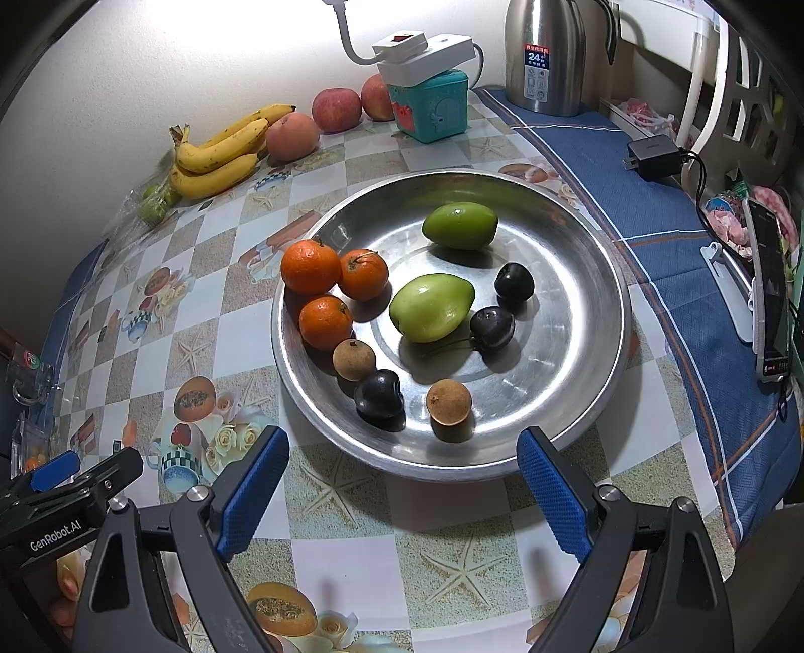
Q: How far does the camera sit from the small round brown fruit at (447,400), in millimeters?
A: Roughly 160 mm
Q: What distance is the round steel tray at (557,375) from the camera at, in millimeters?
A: Roughly 173 mm
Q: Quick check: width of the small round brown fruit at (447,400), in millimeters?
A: Roughly 24 mm
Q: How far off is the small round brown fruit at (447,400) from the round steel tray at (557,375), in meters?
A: Roughly 0.074 m
